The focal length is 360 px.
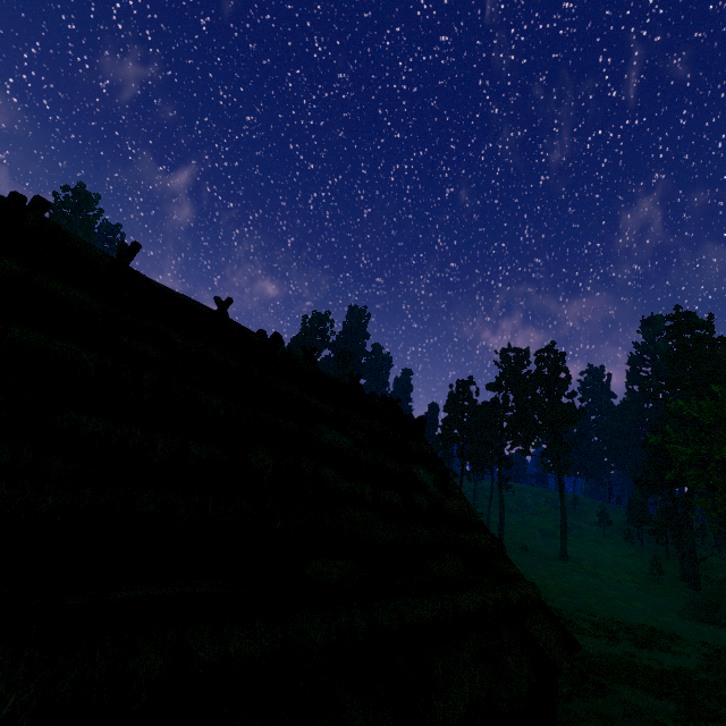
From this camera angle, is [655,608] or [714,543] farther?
[714,543]

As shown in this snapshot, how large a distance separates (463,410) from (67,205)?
94660 mm

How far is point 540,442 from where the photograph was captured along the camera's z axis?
66438 mm

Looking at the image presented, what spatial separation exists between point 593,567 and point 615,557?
1272 centimetres

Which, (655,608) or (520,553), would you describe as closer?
(655,608)

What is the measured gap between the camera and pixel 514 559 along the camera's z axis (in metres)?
49.7

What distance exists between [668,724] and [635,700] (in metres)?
1.64

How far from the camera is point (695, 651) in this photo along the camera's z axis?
21.9 meters

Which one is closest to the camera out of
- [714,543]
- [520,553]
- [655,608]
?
[655,608]

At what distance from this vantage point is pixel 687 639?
25453mm

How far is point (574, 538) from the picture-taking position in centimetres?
7462

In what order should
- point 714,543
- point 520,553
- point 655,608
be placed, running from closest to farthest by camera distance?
point 655,608, point 520,553, point 714,543

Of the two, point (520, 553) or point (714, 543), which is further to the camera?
point (714, 543)

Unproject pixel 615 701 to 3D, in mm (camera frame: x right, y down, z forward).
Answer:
(7931, 10640, 11406)

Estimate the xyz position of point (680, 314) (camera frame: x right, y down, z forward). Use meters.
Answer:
(52.02, -7.91, 59.56)

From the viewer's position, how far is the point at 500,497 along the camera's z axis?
200 feet

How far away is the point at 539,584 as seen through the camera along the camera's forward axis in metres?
35.8

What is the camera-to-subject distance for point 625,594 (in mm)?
38125

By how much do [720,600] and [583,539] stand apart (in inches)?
1800

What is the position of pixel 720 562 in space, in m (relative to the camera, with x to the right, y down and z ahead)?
(60.42, 33.61, 61.28)

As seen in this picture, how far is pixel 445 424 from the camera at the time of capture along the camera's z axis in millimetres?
73750

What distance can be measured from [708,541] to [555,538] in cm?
3380

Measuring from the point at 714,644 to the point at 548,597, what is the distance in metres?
10.6
